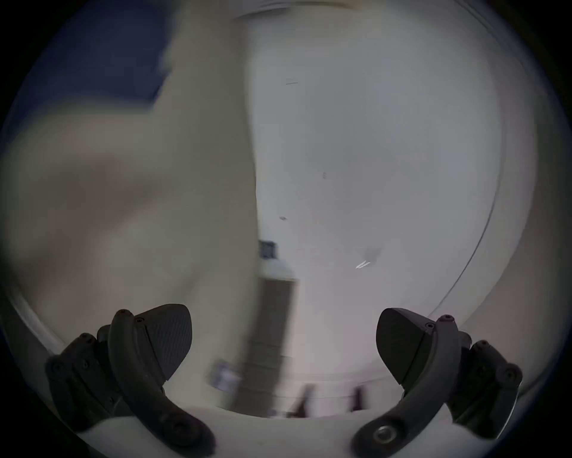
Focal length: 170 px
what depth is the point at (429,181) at 39.1 inches
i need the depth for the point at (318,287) 62.5 inches
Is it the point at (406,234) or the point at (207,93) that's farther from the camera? the point at (406,234)
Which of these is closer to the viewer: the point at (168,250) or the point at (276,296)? the point at (168,250)
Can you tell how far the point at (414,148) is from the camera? 35.3 inches
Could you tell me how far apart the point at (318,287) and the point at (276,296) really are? 19.6 inches
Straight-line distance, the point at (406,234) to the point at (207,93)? 63.9 inches
